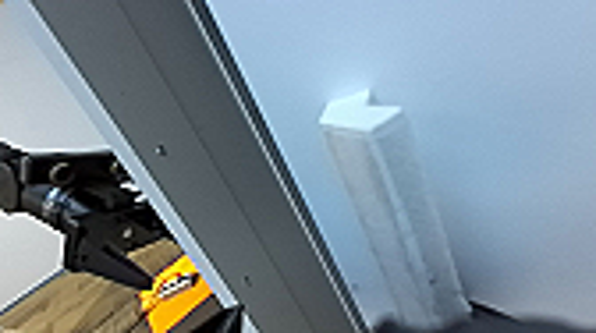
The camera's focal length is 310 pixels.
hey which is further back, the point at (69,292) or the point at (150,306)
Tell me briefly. I think the point at (69,292).
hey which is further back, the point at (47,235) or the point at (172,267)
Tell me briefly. I think the point at (172,267).
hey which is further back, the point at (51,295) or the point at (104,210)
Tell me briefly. I think the point at (51,295).
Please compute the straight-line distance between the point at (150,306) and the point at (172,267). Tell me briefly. Close to 0.30 metres.
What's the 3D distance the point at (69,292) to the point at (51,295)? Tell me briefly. Around 0.22 metres, point to point.
